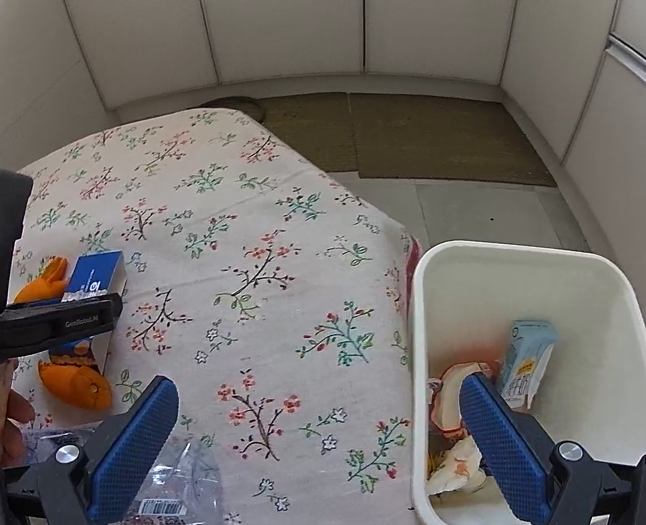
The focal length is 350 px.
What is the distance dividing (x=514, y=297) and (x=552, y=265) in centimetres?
4.9

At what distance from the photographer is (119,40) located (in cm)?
71.3

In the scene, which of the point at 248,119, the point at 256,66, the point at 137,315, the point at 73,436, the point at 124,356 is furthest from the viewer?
the point at 256,66

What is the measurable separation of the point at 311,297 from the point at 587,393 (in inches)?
11.97

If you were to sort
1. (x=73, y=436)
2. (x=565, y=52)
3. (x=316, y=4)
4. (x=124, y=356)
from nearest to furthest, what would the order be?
(x=73, y=436)
(x=124, y=356)
(x=565, y=52)
(x=316, y=4)

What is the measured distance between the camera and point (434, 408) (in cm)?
34.3

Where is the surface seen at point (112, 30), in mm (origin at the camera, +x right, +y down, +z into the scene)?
(-573, -653, 680)

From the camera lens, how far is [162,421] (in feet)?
0.295

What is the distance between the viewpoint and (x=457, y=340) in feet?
1.139

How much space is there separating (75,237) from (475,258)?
0.377 metres

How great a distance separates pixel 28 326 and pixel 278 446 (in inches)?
6.20

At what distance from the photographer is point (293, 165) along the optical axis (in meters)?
0.339

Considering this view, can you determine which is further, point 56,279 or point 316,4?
point 316,4

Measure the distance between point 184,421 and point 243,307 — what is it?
0.299 feet

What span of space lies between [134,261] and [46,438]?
0.169 meters

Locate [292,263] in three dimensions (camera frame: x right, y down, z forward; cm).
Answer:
(-2.3, 0.1, 26.7)

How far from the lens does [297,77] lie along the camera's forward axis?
89.3 cm

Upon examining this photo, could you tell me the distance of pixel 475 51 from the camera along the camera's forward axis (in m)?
0.771

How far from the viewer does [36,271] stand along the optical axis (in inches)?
11.03

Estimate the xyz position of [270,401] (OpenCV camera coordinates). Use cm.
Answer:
(-3.3, 8.6, 20.5)

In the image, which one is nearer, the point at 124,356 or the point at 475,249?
the point at 124,356

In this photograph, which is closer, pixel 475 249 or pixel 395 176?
pixel 475 249

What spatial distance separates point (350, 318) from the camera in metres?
0.236
